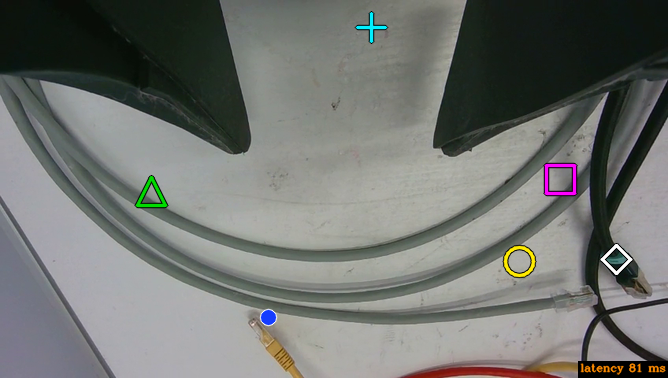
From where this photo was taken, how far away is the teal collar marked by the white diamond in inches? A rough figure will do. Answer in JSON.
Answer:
{"result_in": 8}
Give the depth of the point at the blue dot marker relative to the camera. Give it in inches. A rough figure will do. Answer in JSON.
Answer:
{"result_in": 10}
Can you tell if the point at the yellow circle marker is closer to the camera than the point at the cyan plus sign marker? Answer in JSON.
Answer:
{"result": false}
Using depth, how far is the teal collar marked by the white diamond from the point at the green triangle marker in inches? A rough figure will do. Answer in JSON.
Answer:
{"result_in": 11}
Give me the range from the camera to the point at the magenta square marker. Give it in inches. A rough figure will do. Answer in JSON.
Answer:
{"result_in": 7}
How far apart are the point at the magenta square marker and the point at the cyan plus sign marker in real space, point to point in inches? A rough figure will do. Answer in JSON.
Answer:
{"result_in": 5}
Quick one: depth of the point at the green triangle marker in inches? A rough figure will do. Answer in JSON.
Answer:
{"result_in": 8}
